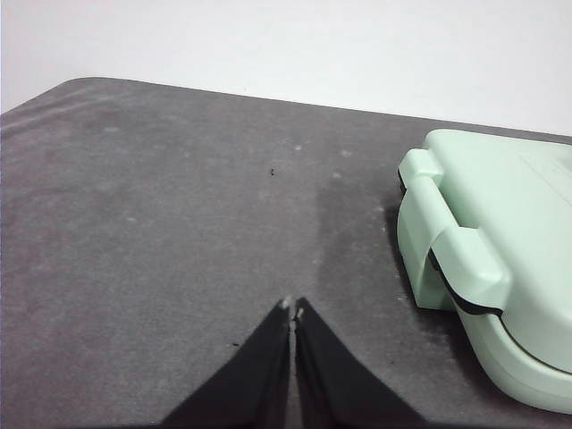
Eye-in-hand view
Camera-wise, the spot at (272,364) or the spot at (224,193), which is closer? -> the spot at (272,364)
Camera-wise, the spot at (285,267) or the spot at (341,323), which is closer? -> the spot at (341,323)
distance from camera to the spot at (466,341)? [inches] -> roughly 10.9 in
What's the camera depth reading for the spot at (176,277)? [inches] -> roughly 11.7 in
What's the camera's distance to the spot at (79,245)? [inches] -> roughly 12.4 in
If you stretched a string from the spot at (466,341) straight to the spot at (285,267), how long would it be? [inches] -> roughly 5.5 in
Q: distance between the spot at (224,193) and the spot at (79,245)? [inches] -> roughly 5.5 in
